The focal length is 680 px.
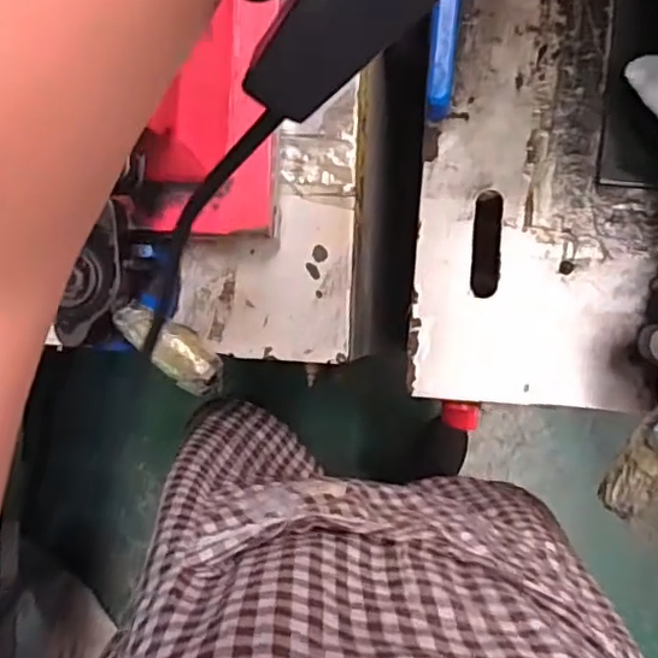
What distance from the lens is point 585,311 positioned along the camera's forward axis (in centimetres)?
50.9

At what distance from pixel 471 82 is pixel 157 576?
0.411m

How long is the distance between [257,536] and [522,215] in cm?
30.5

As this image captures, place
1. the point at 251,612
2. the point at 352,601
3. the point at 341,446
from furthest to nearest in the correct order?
the point at 341,446, the point at 352,601, the point at 251,612

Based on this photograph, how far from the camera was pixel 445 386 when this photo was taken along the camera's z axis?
1.720ft

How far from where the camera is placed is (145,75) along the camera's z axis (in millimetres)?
141

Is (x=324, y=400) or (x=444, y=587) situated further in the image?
(x=324, y=400)

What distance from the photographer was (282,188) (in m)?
0.538

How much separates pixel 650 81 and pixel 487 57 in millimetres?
122

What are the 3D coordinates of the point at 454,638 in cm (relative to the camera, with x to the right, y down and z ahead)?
(5.9, 14.7, 32.8)

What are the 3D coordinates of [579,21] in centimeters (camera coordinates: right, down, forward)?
(18.5, -22.9, 51.0)

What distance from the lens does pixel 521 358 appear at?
0.517 m

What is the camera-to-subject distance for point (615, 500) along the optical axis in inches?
17.44

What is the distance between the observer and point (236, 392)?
1.475 meters

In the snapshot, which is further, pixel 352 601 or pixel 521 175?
pixel 521 175

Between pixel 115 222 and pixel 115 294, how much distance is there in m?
0.053

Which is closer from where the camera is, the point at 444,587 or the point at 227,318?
the point at 444,587

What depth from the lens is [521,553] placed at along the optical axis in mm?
467

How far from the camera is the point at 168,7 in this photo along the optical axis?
5.01 inches

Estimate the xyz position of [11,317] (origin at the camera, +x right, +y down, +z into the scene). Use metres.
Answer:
(-0.069, -0.003, 0.143)

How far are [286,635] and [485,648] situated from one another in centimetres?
9.9

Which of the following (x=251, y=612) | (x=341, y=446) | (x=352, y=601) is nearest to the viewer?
(x=251, y=612)

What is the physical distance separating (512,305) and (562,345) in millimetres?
46
